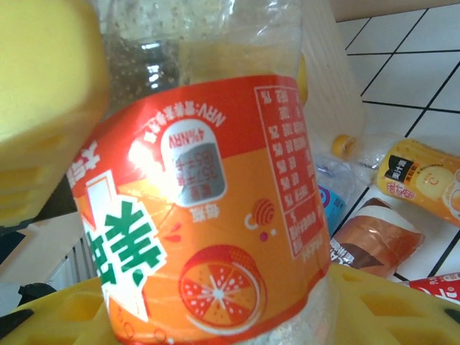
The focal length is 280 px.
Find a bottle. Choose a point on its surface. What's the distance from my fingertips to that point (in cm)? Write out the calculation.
Where the fingertips would meet: pixel (236, 280), depth ≈ 9.3 cm
Bottle: pixel (419, 174), depth ≈ 25.1 cm
Ahead = object depth - fingertip depth = 25.1 - 9.3 = 15.8 cm
Right of the fingertips ≈ 16.7 cm
Down from the fingertips ≈ -3.6 cm
Straight-line distance = sqrt(ahead^2 + right^2 + down^2) = sqrt(15.8^2 + 16.7^2 + (-3.6)^2) = 23.3 cm
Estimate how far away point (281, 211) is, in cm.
6.3
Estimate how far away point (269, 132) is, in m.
0.063
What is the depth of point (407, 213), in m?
0.291
